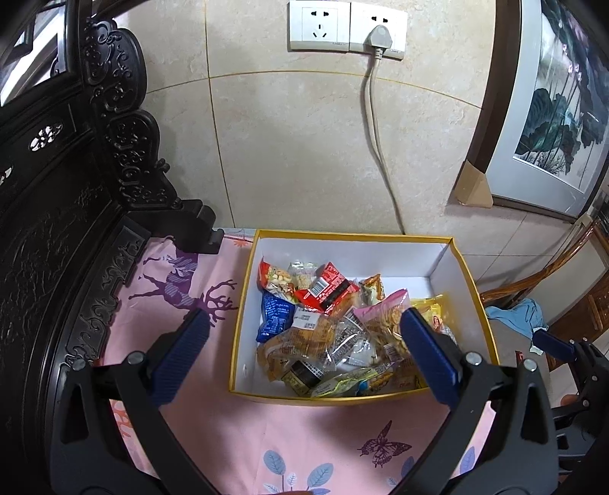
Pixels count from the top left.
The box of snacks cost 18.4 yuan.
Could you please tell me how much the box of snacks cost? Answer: 18.4 yuan
Next: the red packet @ (327, 291) or the surface at (280, 189), which is closer to the camera? Answer: The red packet @ (327, 291)
Which is closer to the camera if you compare the surface at (231, 170) and the yellow-rimmed white box @ (344, 248)? Answer: The yellow-rimmed white box @ (344, 248)
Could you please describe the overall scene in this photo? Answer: An open box of assorted wrapped packets sits on a pink cloth with animal and plant prints, against a tiled wall. Dark carved furniture stands on the left, a framed picture is on the right, and a plug is in a wall socket above. Parts of a black gripper reach in from the bottom of the view.
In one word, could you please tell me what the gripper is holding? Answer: Nothing
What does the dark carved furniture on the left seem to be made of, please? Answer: It seems to be made of wood.
